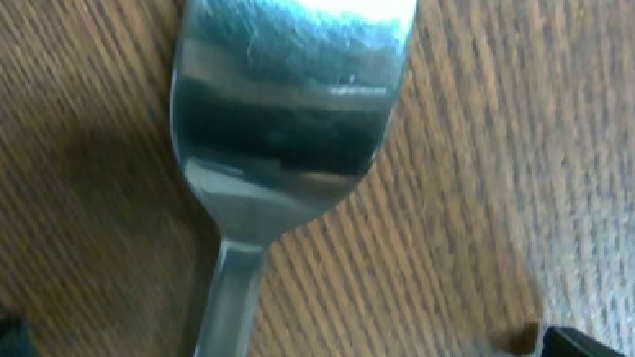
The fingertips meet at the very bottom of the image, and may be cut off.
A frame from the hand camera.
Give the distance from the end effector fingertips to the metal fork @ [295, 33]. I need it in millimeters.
57
